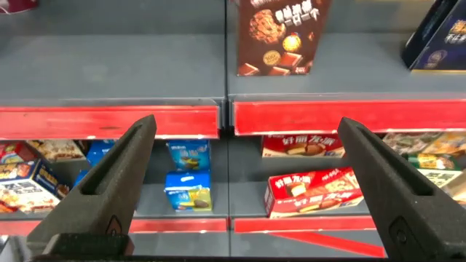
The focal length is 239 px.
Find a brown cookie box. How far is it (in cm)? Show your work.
Location: (280, 33)
Opposite edges: (239, 38), (318, 38)
Span in pixels = 318 − 239 = 79 px
True span ≈ 9.4 cm
Depth = focal length × true span ÷ span in pixels = 239 × 9.4 ÷ 79 = 28.4 cm
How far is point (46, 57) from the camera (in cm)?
32.9
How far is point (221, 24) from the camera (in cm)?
39.0
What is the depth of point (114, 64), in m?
0.320
